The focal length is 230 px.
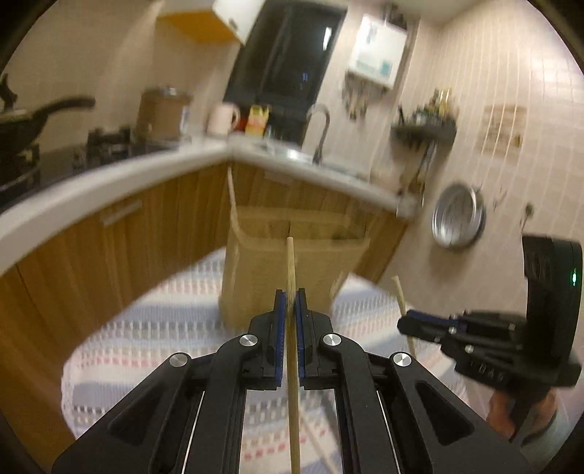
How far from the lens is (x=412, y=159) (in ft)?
3.951

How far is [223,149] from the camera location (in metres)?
0.910

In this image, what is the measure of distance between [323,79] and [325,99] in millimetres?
168

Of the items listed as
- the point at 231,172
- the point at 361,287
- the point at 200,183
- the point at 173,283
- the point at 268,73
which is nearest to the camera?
the point at 173,283

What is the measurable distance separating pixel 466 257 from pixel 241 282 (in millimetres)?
819

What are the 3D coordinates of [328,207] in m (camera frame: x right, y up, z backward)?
(0.192, 0.187, -1.161)

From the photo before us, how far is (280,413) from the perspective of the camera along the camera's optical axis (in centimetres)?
20.3

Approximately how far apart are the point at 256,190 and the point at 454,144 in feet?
3.492

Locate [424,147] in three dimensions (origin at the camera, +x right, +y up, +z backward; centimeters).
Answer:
(78.2, 56.2, -107.5)

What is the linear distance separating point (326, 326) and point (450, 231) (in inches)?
37.43

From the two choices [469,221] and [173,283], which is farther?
[469,221]

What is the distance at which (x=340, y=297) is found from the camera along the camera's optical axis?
1.362ft

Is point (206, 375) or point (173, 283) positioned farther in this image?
point (173, 283)

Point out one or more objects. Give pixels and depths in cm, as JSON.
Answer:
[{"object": "kitchen counter", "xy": [110, 182], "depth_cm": 32.1}, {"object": "pale wooden utensil holder", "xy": [258, 273], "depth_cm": 24.6}, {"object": "sink tap", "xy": [318, 154], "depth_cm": 140.2}]

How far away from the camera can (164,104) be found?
0.713 metres

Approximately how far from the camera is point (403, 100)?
1178 millimetres

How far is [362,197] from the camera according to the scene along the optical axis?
111.6cm

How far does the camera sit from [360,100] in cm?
132.3
